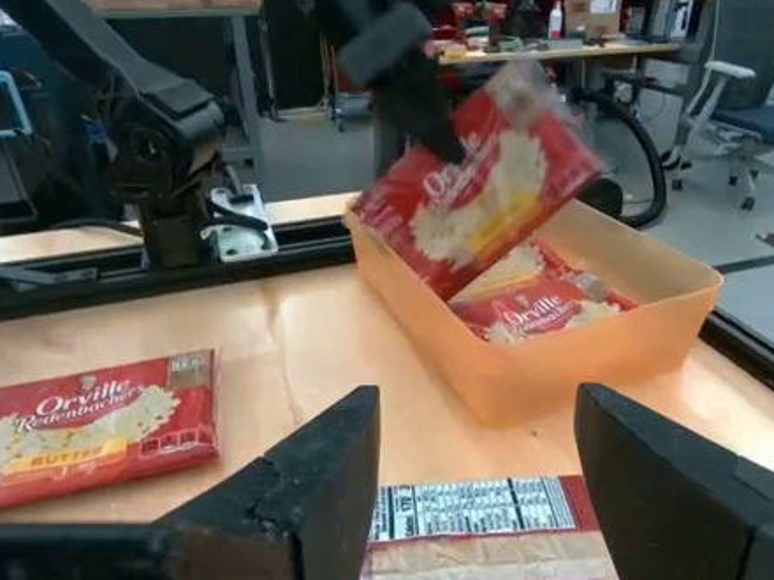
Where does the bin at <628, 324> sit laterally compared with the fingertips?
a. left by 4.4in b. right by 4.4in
b

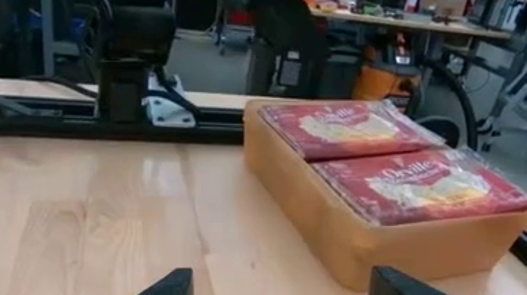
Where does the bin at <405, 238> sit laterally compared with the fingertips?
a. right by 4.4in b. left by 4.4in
a

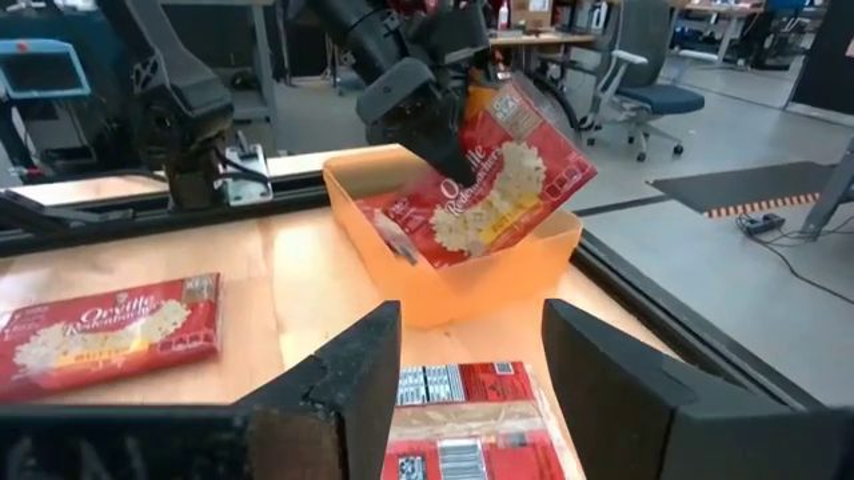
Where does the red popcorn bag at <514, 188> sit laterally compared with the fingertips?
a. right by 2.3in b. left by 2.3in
a

